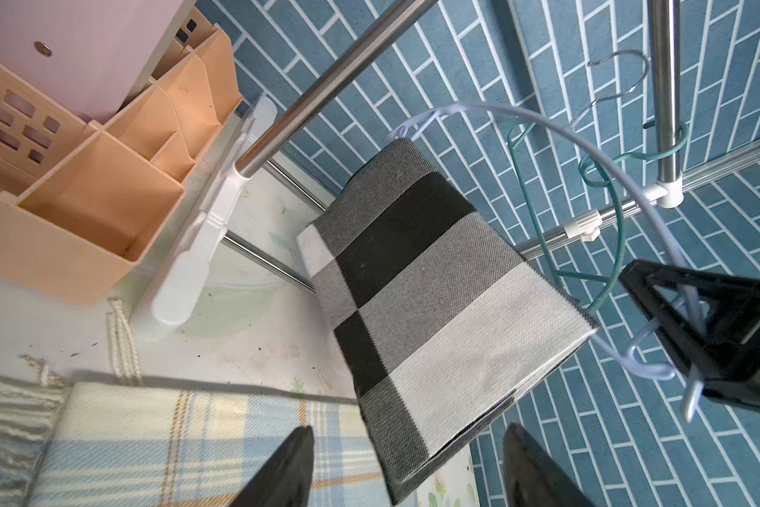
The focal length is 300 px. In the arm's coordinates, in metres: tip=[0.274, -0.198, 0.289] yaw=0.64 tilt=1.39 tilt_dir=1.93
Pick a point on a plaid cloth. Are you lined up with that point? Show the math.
Plaid cloth: pixel (454, 327)
Going straight down, the gripper lands at: (73, 503)
Error right in the image ≈ 0.150 m
Error up in the image ≈ 0.129 m
Image right, in the arm's axes = (cos(yaw), sin(yaw)) = (cos(0.64), sin(0.64)) = (0.802, 0.597)
Image up, in the arm's axes = (-sin(yaw), cos(yaw)) = (-0.597, 0.802)
Move = error right × image right + error up × image up = 0.150 × (0.802, 0.597) + 0.129 × (-0.597, 0.802) = (0.043, 0.193) m
Goal = tip + move = (0.274, -0.198) + (0.043, 0.193) = (0.317, -0.005) m
Distance to move = √(0.043² + 0.193²) = 0.198 m
Lined up (within 0.02 m)? 0.198 ≥ 0.02, so no
